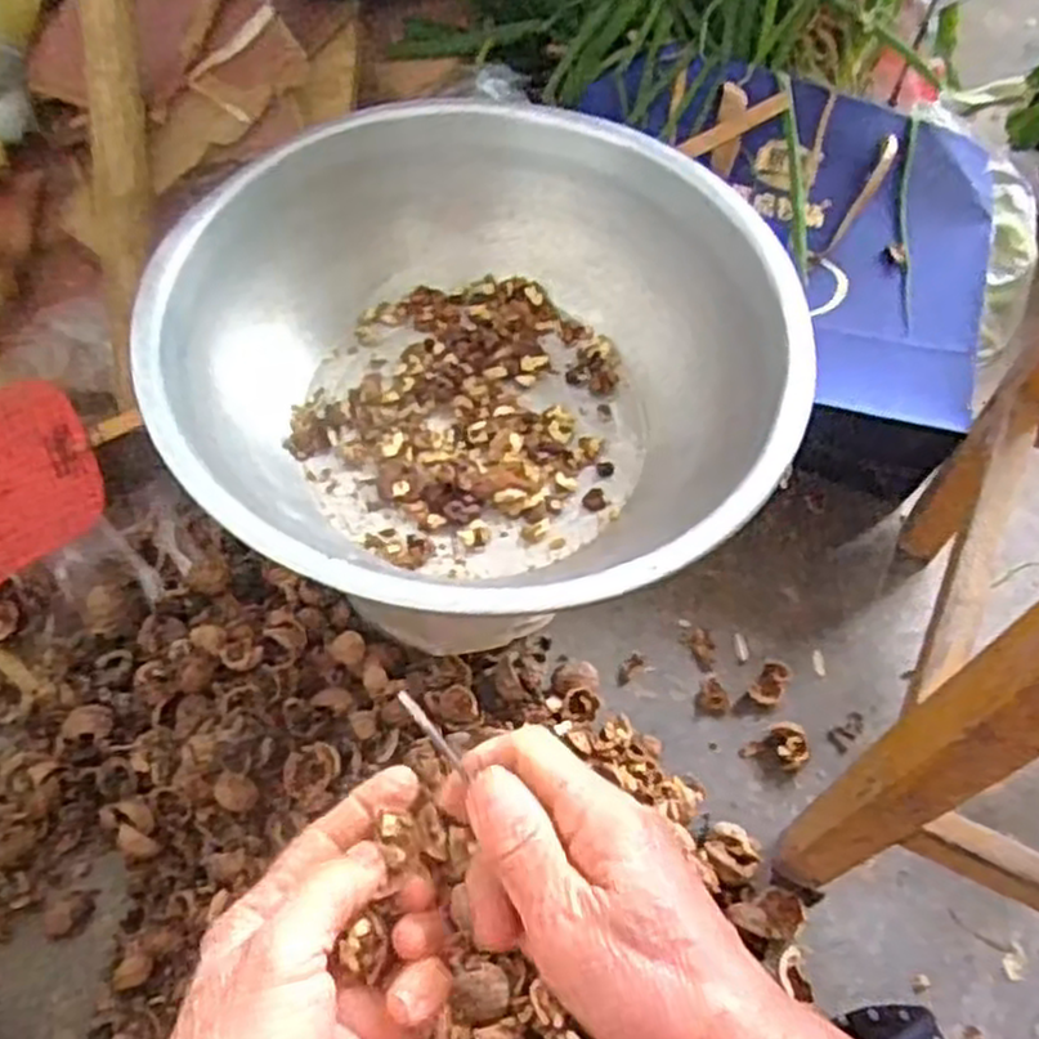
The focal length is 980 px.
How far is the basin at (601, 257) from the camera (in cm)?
60.0
